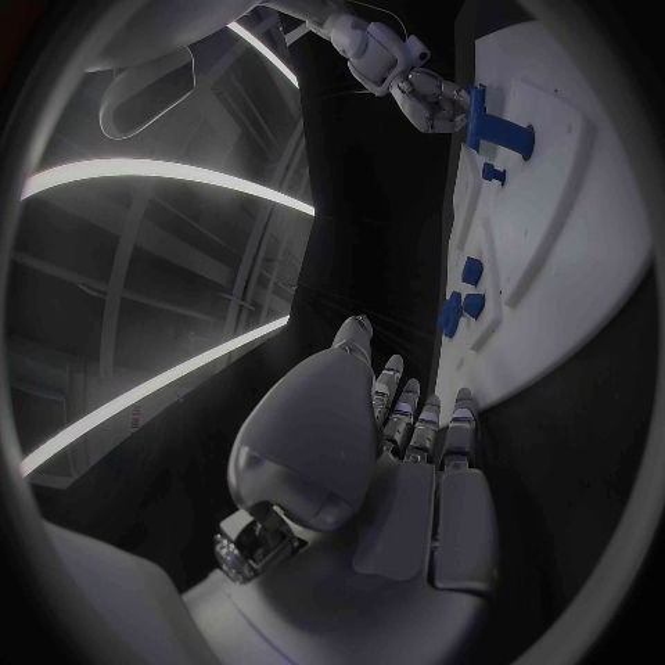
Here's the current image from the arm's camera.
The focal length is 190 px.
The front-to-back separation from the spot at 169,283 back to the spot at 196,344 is 0.44 metres.
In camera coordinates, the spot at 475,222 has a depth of 0.18 metres.
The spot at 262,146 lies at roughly 2.10 metres from the camera.
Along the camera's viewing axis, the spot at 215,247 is 1.87 metres out.
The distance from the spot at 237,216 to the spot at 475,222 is 2.52 metres.
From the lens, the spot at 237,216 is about 2.00 metres away.
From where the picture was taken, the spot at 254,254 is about 2.22 metres away.
